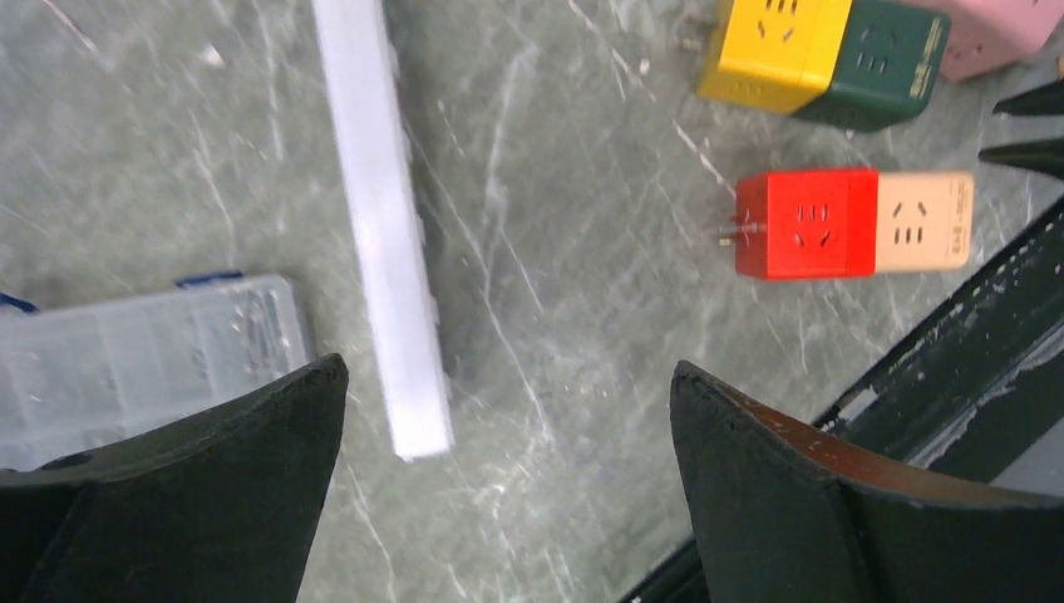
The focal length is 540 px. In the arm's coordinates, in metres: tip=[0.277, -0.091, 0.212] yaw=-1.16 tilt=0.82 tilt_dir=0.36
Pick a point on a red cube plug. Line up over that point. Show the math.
Red cube plug: at (807, 210)
Where the gripper would land: (503, 309)
Error right in the image ≈ 0.162 m
Error up in the image ≈ 0.059 m
Image right, in the arm's axes = (cos(yaw), sin(yaw)) = (cos(-1.16), sin(-1.16)) = (0.399, -0.917)
Image up, in the arm's axes = (-sin(yaw), cos(yaw)) = (0.917, 0.399)
Move = error right * image right + error up * image up = 0.162 * (0.399, -0.917) + 0.059 * (0.917, 0.399) = (0.119, -0.125) m
Goal = tip + move = (0.277, -0.091) + (0.119, -0.125) = (0.396, -0.216) m
Distance to move = sqrt(0.119^2 + (-0.125)^2) = 0.173 m
Lined up to begin with (within 0.02 m)? 0.173 >= 0.02, so no
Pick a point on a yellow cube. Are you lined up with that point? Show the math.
Yellow cube: at (777, 37)
Where the gripper would land: (503, 309)
Error right in the image ≈ 0.140 m
Error up in the image ≈ 0.148 m
Image right, in the arm's axes = (cos(yaw), sin(yaw)) = (cos(-1.16), sin(-1.16)) = (0.399, -0.917)
Image up, in the arm's axes = (-sin(yaw), cos(yaw)) = (0.917, 0.399)
Move = error right * image right + error up * image up = 0.140 * (0.399, -0.917) + 0.148 * (0.917, 0.399) = (0.192, -0.069) m
Goal = tip + move = (0.277, -0.091) + (0.192, -0.069) = (0.469, -0.160) m
Distance to move = sqrt(0.192^2 + (-0.069)^2) = 0.204 m
Lined up (within 0.02 m)? 0.204 >= 0.02, so no
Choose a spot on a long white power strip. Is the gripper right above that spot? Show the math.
Long white power strip: at (353, 34)
Where the gripper would land: (503, 309)
Error right in the image ≈ -0.072 m
Error up in the image ≈ 0.134 m
Image right, in the arm's axes = (cos(yaw), sin(yaw)) = (cos(-1.16), sin(-1.16)) = (0.399, -0.917)
Image up, in the arm's axes = (-sin(yaw), cos(yaw)) = (0.917, 0.399)
Move = error right * image right + error up * image up = -0.072 * (0.399, -0.917) + 0.134 * (0.917, 0.399) = (0.094, 0.119) m
Goal = tip + move = (0.277, -0.091) + (0.094, 0.119) = (0.371, 0.028) m
Distance to move = sqrt(0.094^2 + 0.119^2) = 0.152 m
Lined up (within 0.02 m)? 0.152 >= 0.02, so no
